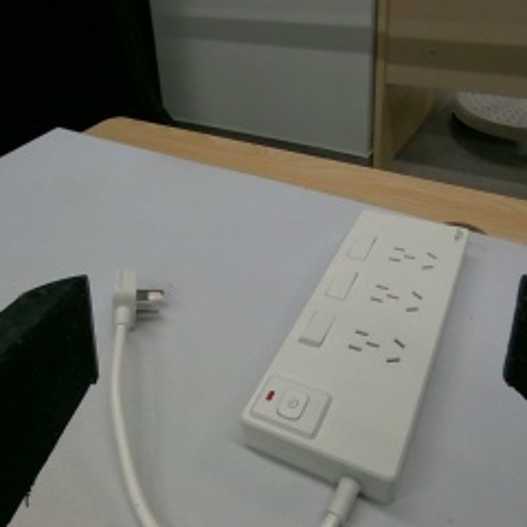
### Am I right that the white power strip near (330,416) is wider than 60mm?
Yep.

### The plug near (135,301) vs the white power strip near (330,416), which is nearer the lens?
white power strip

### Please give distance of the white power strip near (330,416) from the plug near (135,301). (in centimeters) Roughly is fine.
16

